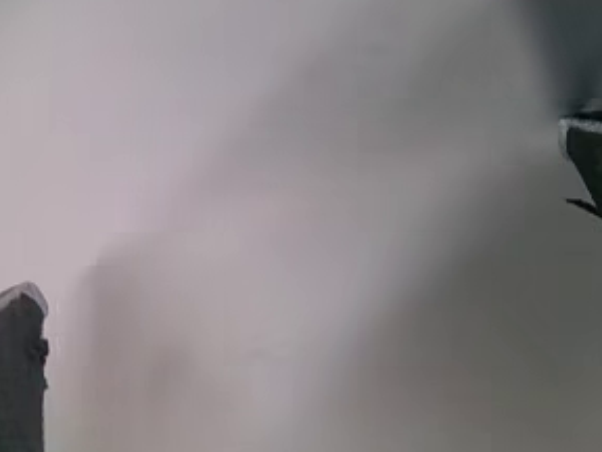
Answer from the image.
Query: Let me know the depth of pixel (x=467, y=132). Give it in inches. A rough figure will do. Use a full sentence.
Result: Seen from the camera, pixel (x=467, y=132) lies at a depth of 4 in.
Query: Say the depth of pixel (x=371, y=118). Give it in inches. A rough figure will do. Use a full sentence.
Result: The distance between the camera and pixel (x=371, y=118) comes out to 5 in.
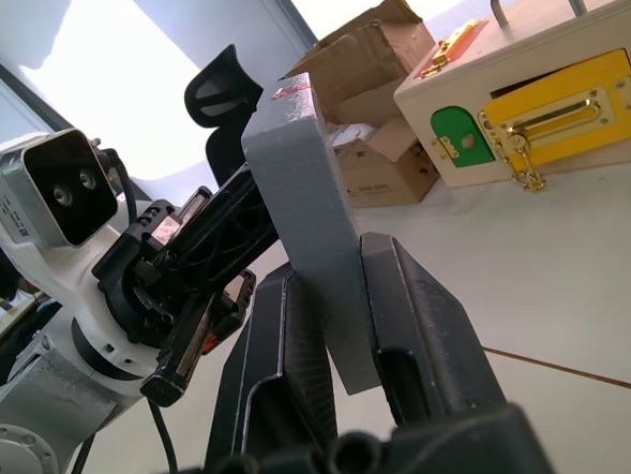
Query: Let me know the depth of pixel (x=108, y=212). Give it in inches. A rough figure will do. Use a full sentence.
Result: Seen from the camera, pixel (x=108, y=212) lies at a depth of 6 in.
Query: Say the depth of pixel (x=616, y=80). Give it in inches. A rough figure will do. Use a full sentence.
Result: The distance between the camera and pixel (x=616, y=80) comes out to 13 in.
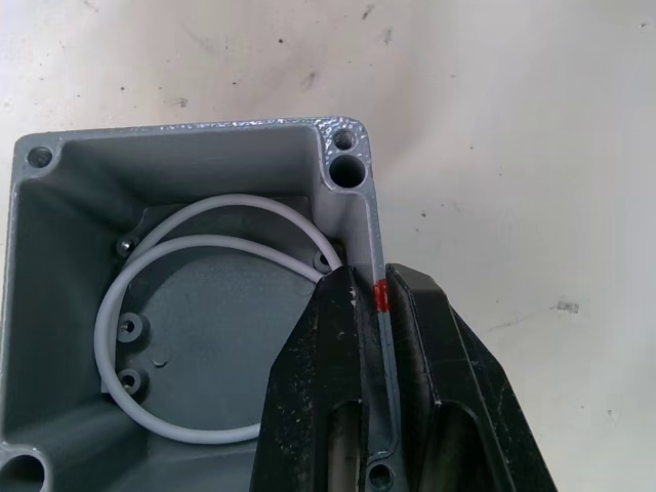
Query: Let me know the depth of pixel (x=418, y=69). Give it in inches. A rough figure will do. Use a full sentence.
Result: Seen from the camera, pixel (x=418, y=69) lies at a depth of 5 in.
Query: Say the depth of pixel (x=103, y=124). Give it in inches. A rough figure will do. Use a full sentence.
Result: The distance between the camera and pixel (x=103, y=124) comes out to 5 in.
